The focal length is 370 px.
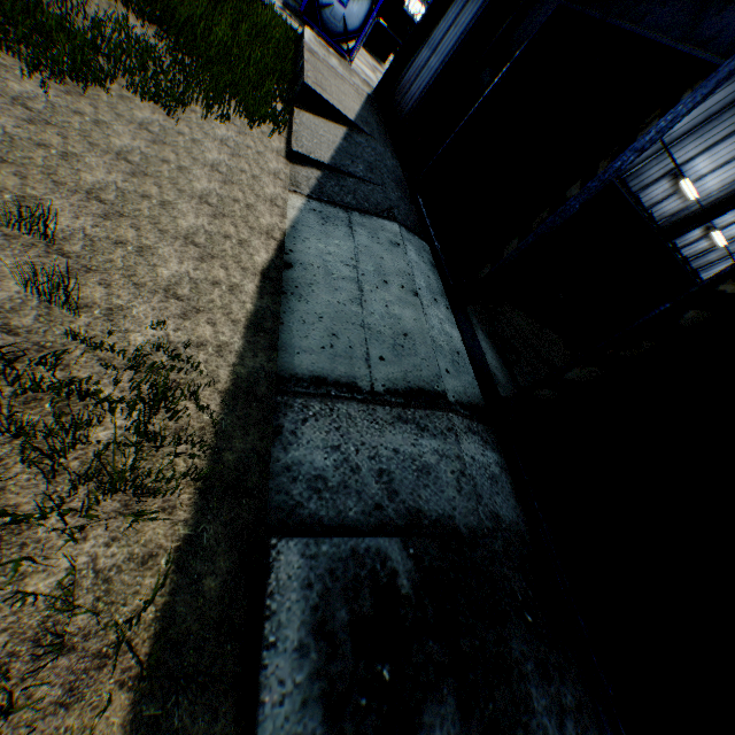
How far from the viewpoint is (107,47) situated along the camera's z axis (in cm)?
554

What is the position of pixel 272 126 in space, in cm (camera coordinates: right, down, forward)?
(-210, -533, 815)

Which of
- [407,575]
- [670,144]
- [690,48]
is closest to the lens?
[407,575]

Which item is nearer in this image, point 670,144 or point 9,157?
point 9,157

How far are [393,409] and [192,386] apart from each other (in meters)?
2.22

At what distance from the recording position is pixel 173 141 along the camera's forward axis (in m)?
5.53

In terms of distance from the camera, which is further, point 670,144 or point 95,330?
point 670,144

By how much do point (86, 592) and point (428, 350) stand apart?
4366 millimetres

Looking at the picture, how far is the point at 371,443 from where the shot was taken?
404 cm

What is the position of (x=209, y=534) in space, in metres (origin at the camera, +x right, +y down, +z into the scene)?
(-1.23, 1.30, 2.87)

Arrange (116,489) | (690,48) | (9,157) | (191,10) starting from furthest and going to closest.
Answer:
(191,10) → (690,48) → (9,157) → (116,489)

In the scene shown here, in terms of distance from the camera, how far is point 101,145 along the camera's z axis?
4.54m

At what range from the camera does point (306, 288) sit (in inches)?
209

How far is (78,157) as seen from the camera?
420 centimetres

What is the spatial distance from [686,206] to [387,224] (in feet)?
66.6

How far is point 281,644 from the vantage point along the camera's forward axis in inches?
101

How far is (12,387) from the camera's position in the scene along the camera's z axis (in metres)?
2.62

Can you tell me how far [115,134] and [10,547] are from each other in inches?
198

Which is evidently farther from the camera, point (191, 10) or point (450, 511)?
point (191, 10)

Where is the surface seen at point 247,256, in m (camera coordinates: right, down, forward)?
(-1.66, -1.53, 5.07)

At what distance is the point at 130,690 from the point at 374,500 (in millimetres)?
2170

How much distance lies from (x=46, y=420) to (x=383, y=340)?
3.65m

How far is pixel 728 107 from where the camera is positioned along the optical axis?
14.7 m
